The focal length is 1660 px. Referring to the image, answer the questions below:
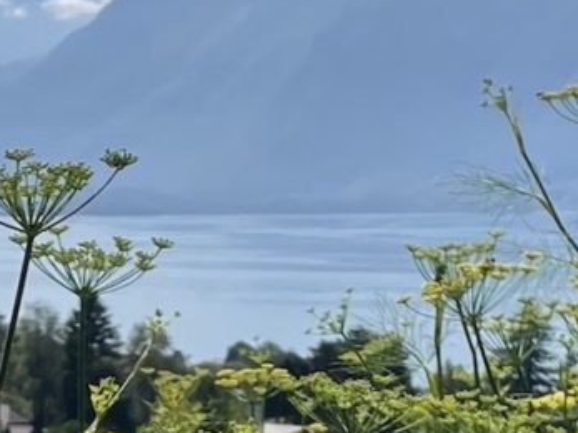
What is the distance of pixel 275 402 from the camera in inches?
160

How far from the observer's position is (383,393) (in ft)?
7.14

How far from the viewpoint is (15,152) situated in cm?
153

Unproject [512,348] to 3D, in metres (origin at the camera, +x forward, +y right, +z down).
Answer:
(2.66, 0.34, 0.21)

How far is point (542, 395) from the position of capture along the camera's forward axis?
2.62 metres

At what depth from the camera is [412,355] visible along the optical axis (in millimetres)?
2562

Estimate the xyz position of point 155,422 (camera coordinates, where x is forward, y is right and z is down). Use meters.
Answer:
(2.22, -0.18, 0.28)

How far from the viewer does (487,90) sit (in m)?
2.53

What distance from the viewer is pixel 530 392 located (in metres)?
2.98

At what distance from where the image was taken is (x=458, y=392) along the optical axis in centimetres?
257

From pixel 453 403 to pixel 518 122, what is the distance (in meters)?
0.48

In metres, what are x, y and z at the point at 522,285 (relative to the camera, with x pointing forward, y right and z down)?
(2.56, 0.34, 0.10)

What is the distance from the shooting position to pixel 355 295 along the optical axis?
2.89m

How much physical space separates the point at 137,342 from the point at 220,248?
1369 inches
